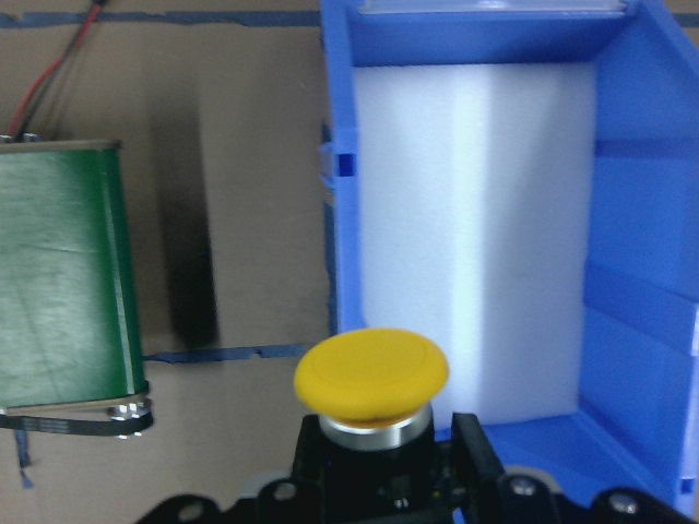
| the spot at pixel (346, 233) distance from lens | 23.7 centimetres |
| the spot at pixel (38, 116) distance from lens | 34.1 centimetres |
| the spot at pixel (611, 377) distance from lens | 35.2 centimetres |
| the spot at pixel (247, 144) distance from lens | 35.8 centimetres |
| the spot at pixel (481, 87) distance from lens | 33.8 centimetres |
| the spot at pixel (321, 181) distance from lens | 36.8 centimetres |
